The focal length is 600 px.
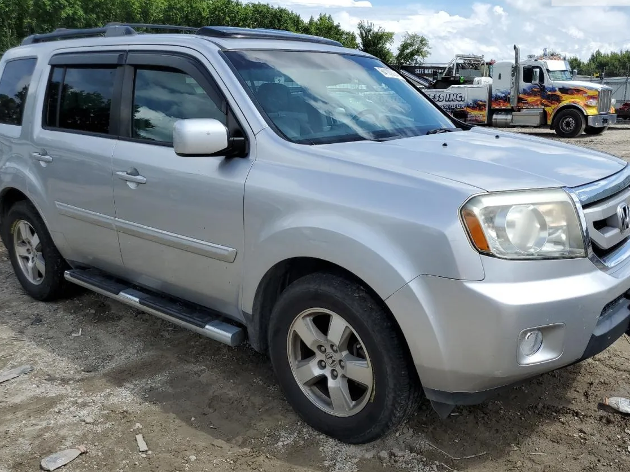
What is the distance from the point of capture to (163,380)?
350 cm

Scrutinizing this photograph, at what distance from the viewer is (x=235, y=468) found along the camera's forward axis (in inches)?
105

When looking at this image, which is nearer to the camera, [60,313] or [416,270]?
[416,270]

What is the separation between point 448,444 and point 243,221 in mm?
1442

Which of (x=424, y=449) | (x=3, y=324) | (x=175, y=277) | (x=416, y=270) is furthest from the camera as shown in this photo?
(x=3, y=324)

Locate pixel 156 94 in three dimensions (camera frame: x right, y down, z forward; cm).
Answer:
(-92, -82, 348)

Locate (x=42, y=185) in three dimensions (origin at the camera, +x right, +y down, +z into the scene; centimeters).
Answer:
(-190, -35, 421)

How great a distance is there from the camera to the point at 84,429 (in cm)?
299

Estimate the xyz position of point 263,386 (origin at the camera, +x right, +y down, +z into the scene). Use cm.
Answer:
(-29, 85, 339)

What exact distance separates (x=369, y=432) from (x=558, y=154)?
1.61 metres

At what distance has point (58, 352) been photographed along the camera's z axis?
155 inches

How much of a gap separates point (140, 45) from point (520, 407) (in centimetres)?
296

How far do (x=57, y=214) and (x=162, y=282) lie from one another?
3.74 ft

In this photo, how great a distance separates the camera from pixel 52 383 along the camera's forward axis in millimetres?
3501

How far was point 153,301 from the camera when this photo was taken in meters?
3.56

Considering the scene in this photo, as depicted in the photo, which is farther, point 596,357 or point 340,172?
point 596,357

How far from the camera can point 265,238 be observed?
282 cm

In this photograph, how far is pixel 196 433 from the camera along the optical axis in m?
2.96

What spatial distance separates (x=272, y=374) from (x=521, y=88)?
58.8ft

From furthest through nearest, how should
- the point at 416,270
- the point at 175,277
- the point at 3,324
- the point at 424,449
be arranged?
1. the point at 3,324
2. the point at 175,277
3. the point at 424,449
4. the point at 416,270

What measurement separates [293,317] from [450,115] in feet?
6.96

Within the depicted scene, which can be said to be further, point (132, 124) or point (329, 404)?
point (132, 124)

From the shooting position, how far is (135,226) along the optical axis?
3493 mm
